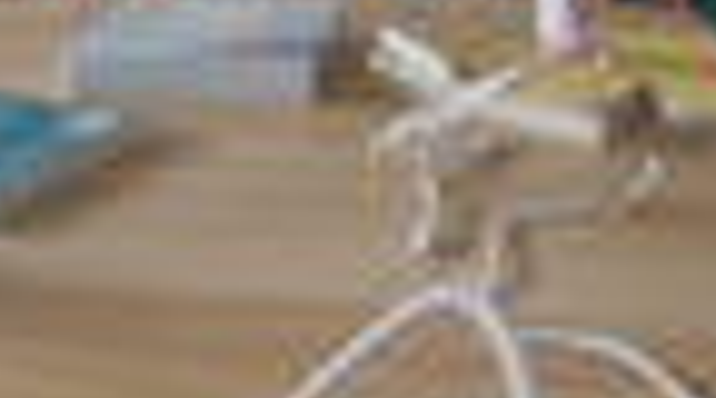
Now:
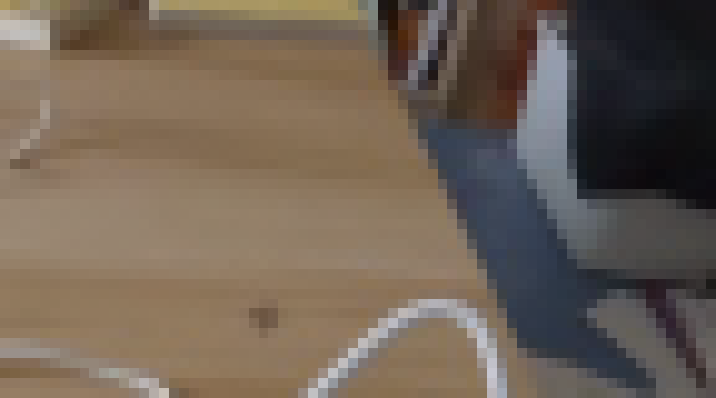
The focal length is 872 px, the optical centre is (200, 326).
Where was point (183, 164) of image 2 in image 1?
out of view
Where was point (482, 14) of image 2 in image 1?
out of view
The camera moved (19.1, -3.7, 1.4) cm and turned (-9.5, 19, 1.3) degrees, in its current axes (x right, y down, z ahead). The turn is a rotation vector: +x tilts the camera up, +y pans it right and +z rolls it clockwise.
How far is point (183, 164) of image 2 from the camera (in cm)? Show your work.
Same point in image 1: out of view, so can't triangulate
Depth ≈ 50.0 cm
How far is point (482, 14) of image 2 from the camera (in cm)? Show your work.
Same point in image 1: out of view, so can't triangulate
Depth ≈ 205.4 cm
